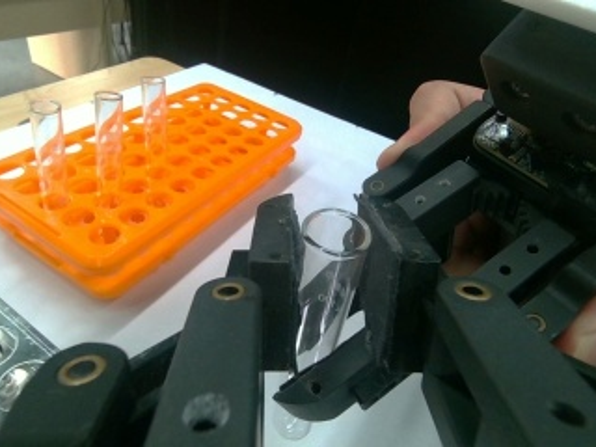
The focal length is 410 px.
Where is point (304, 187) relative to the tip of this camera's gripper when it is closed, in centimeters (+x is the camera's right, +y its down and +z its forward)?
(0.0, -3.7, 28.2)

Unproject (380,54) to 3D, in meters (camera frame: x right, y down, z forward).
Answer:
(0.212, -0.432, 1.041)

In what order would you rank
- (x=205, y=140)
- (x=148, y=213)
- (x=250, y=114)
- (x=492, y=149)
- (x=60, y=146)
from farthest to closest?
(x=250, y=114)
(x=205, y=140)
(x=148, y=213)
(x=60, y=146)
(x=492, y=149)

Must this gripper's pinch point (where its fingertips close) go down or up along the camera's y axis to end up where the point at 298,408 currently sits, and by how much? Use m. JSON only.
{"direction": "down", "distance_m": 0.047}

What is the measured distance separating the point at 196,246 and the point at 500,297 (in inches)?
10.30

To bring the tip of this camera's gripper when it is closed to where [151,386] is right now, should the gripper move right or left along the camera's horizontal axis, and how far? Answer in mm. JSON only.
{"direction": "left", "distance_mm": 31}

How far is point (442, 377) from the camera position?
7.4 cm

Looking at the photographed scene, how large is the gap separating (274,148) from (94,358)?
30.3 centimetres

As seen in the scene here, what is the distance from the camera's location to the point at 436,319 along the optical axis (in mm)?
73

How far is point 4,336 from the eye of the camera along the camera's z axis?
0.496 ft

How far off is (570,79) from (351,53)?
107.6 cm

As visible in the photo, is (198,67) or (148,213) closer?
(148,213)

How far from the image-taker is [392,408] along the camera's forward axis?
0.238m

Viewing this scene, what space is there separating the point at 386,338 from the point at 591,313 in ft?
0.189

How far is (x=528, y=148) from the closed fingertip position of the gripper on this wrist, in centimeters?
7.3

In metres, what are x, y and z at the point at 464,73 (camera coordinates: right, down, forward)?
(0.389, -0.351, 0.956)

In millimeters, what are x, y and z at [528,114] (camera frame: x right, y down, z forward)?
(67, -32, 119)

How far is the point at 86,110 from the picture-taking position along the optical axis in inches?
16.82

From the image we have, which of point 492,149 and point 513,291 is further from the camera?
point 492,149

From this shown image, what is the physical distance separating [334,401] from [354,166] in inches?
13.91

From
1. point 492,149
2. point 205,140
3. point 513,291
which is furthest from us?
point 205,140

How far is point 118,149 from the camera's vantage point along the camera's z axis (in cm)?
24.5

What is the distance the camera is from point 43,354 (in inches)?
5.87

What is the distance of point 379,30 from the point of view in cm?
101.9

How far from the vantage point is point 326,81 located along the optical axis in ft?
3.815

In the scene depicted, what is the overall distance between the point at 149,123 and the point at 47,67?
2.114 m
